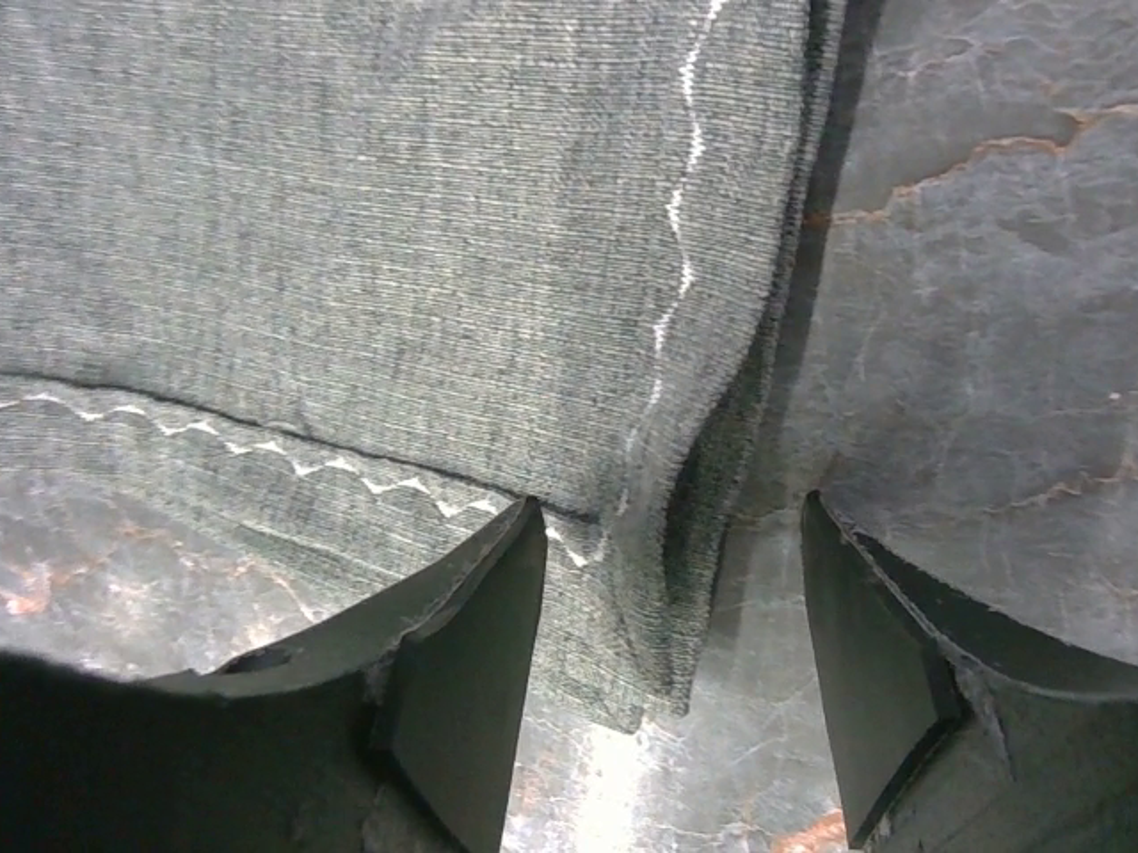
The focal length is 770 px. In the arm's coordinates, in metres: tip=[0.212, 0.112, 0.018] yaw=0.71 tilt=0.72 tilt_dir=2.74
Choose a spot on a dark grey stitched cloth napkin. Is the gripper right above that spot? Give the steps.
Dark grey stitched cloth napkin: pixel (356, 253)
Going straight down, the gripper lands at: (678, 510)
Offset right in the image ≈ -0.078 m
Offset up in the image ≈ 0.049 m
Image right, in the arm's axes = (cos(yaw), sin(yaw)) = (cos(0.71), sin(0.71)) = (0.758, 0.652)
Image up, in the arm's axes = (-sin(yaw), cos(yaw)) = (-0.652, 0.758)
Move = offset right × image right + offset up × image up = -0.078 × (0.758, 0.652) + 0.049 × (-0.652, 0.758) = (-0.091, -0.014) m
Goal = tip + move = (0.212, 0.112) + (-0.091, -0.014) = (0.121, 0.098) m
Distance to move = √((-0.091)² + (-0.014)²) = 0.092 m
Lined up (within 0.02 m)? 0.092 ≥ 0.02, so no
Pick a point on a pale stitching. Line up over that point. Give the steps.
Pale stitching: pixel (336, 462)
Going straight down, the gripper lands at: (678, 510)
Offset right in the image ≈ -0.091 m
Offset up in the image ≈ -0.001 m
Image right, in the arm's axes = (cos(yaw), sin(yaw)) = (cos(0.71), sin(0.71)) = (0.758, 0.652)
Image up, in the arm's axes = (-sin(yaw), cos(yaw)) = (-0.652, 0.758)
Move = offset right × image right + offset up × image up = -0.091 × (0.758, 0.652) + (-0.001) × (-0.652, 0.758) = (-0.068, -0.060) m
Goal = tip + move = (0.212, 0.112) + (-0.068, -0.060) = (0.144, 0.052) m
Distance to move = √((-0.068)² + (-0.060)²) = 0.091 m
Lined up to begin with (within 0.02 m)? 0.091 ≥ 0.02, so no
